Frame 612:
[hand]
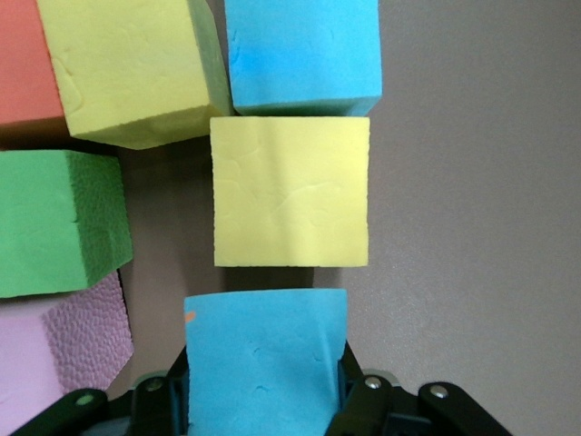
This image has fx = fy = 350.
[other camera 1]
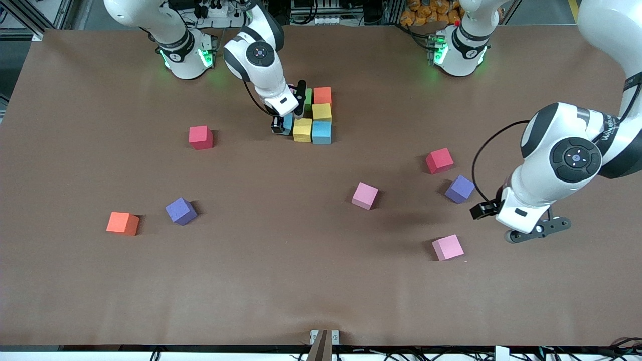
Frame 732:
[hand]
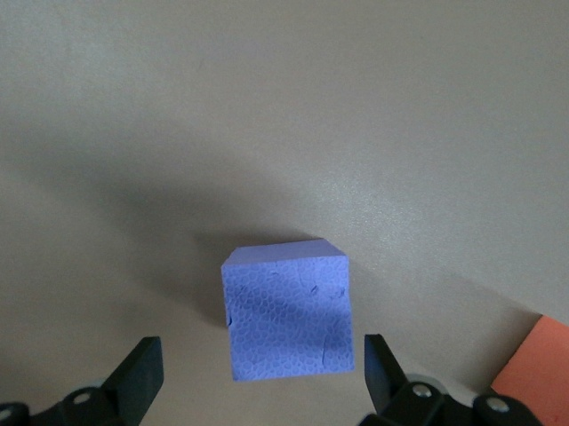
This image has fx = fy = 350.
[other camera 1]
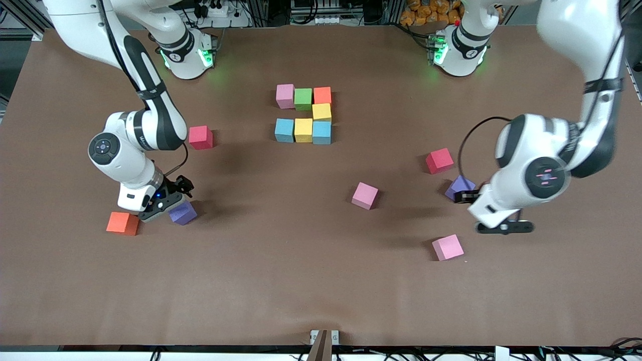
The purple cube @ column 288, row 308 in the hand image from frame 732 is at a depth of 16.7 centimetres.
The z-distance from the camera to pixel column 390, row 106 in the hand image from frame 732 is 22.2 centimetres.
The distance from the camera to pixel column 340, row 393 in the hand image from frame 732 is 23.1 centimetres.
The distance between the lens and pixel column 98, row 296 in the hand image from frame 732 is 22.2 centimetres.
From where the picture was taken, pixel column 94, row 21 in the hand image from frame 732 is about 21.5 centimetres away.
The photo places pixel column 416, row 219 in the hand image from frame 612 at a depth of 20.0 centimetres.
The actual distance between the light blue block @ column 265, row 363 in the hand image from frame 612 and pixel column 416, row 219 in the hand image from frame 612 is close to 12.1 centimetres.
